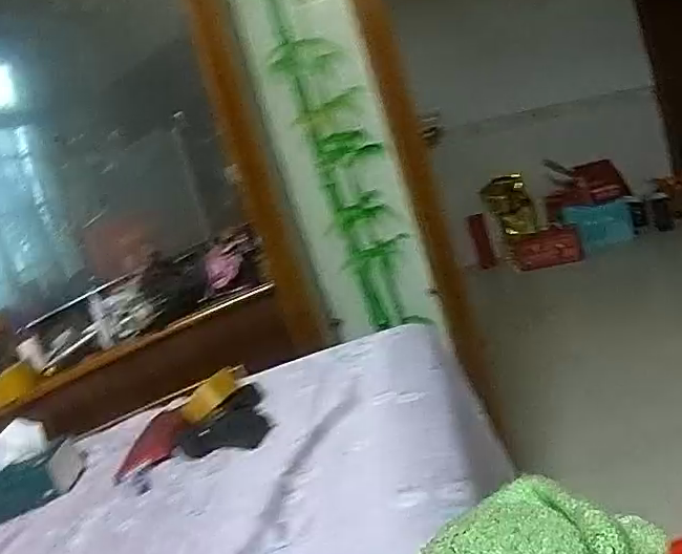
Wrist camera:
distance camera the spot at (640,336)
I need it in inches. No need to be exact. Roughly 96 inches
distance camera the spot at (211,324)
I need it in inches. No need to be exact. Roughly 42 inches
distance camera the spot at (376,509)
I need it in inches. No need to be exact. Roughly 17 inches
